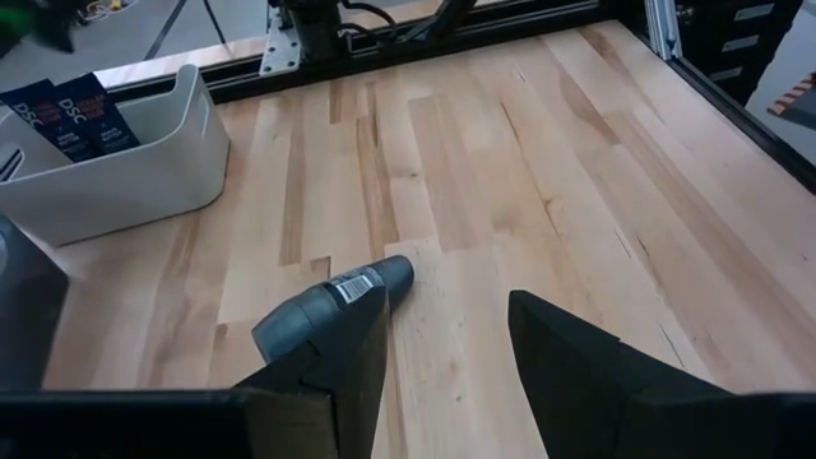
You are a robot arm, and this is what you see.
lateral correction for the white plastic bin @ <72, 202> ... Left.
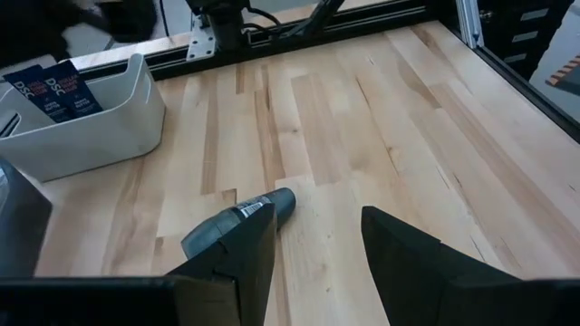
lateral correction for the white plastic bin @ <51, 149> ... Left.
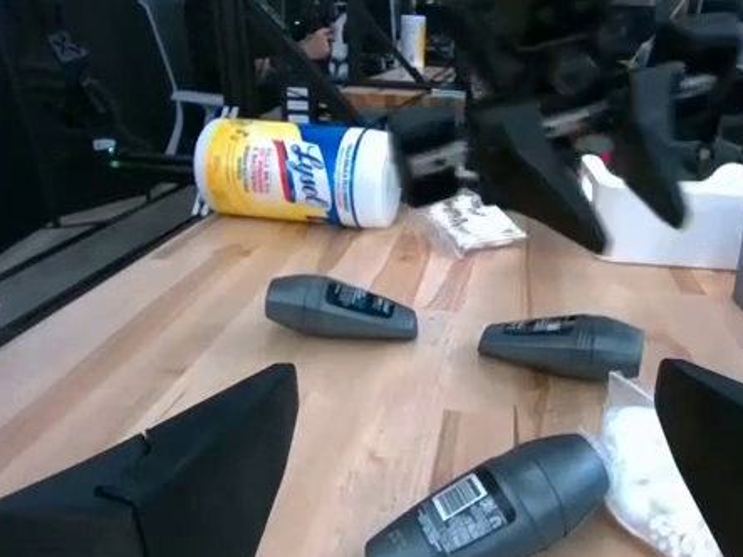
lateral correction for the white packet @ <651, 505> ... Right.
